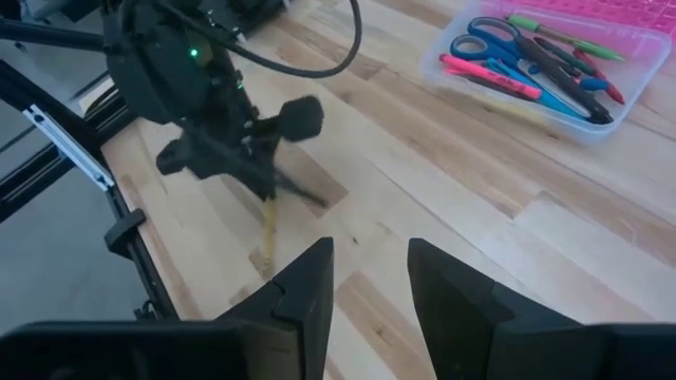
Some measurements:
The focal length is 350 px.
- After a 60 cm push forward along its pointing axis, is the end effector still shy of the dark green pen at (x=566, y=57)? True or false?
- false
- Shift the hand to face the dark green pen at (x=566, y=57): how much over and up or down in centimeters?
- right: 24.4 cm, up: 6.4 cm
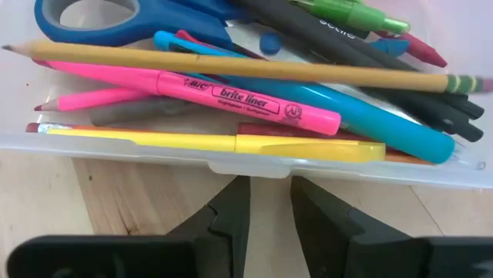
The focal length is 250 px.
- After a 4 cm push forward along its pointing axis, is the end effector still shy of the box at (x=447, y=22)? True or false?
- true
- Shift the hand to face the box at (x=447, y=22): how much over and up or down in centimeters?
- right: 10.1 cm, up: 6.9 cm
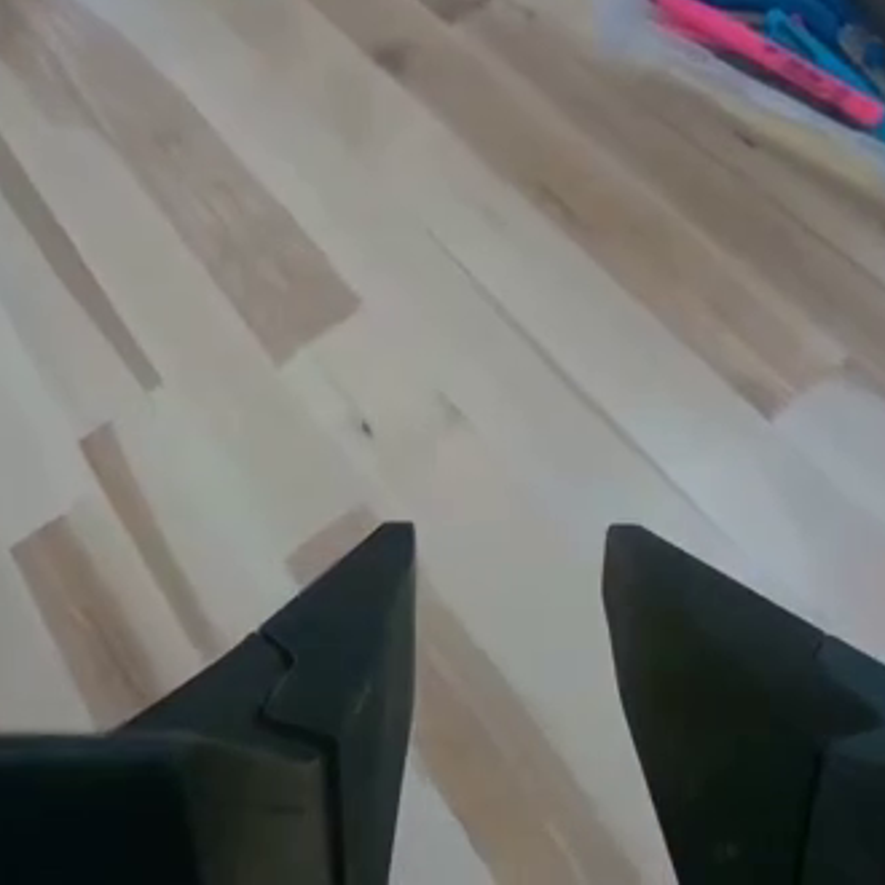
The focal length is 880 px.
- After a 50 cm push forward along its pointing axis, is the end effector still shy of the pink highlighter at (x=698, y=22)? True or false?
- false
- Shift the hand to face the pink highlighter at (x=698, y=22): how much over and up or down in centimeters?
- right: 11.4 cm, up: 8.2 cm
